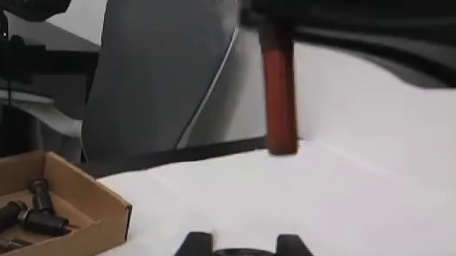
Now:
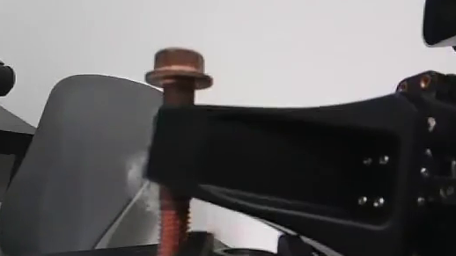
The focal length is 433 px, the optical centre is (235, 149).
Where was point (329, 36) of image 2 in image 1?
out of view
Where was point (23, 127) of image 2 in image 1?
[88, 46]
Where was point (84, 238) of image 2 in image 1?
[164, 142]
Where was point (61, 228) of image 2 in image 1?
[141, 136]
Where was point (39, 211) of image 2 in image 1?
[118, 123]
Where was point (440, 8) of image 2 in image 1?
moved
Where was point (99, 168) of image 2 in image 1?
[166, 74]
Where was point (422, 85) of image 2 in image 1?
moved
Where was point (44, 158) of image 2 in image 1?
[113, 72]
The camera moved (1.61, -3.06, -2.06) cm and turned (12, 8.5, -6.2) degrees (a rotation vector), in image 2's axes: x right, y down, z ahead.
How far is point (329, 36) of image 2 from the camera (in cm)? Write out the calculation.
Same point in image 1: out of view, so can't triangulate
Estimated depth ≈ 77.4 cm
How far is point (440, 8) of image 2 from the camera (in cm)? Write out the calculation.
Same point in image 1: it moved, so can't triangulate
Estimated depth ≈ 17.7 cm
